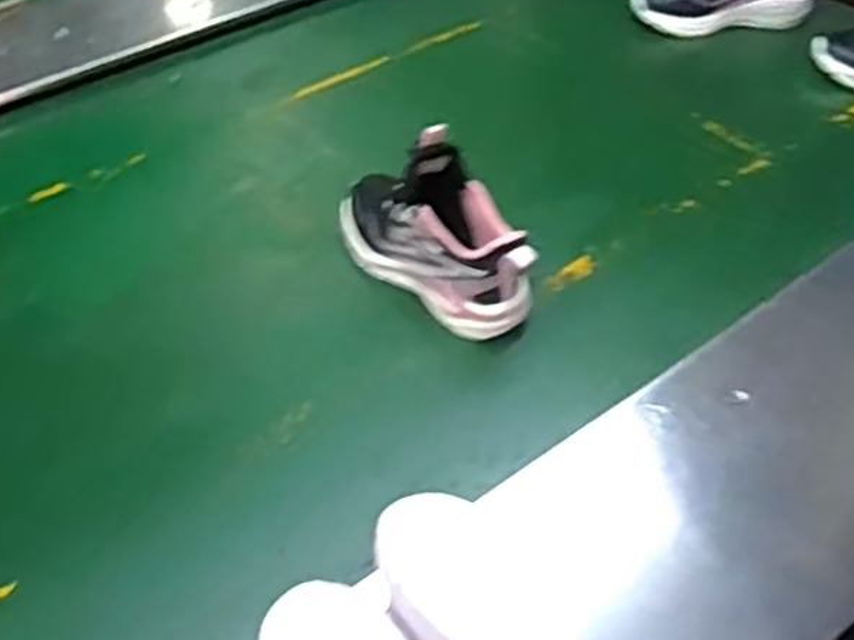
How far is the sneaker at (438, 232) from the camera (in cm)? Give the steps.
Opposite edges: (374, 173), (497, 339)
True size across the line of sight ~ 19.2 cm
Size in the image = sqrt((497 - 374)**2 + (339 - 173)**2) = 207 px
Focal length ~ 910 px
Distance = focal length * true size / size in the image = 910 * 19.2 / 207 = 84.4 cm
